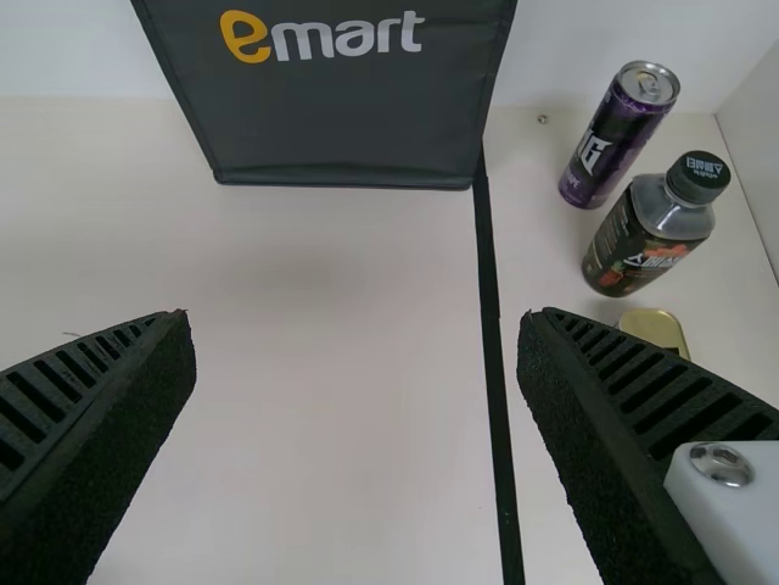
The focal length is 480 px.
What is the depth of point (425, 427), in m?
0.429
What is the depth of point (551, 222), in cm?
53.0
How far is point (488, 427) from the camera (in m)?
0.430
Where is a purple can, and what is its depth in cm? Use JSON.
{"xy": [642, 94], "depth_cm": 41.0}
